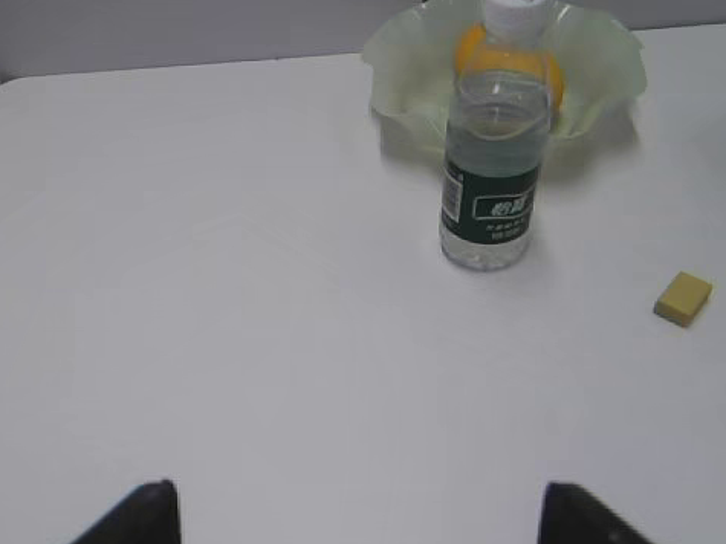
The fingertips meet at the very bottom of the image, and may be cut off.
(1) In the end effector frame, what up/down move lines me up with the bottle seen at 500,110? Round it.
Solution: Up: 4 centimetres
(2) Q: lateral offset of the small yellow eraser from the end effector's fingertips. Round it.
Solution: Right: 20 centimetres
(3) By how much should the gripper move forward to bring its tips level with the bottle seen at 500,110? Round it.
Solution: Approx. 33 centimetres
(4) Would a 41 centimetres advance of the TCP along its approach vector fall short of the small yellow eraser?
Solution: No
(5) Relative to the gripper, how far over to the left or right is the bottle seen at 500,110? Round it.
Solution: Right: 8 centimetres
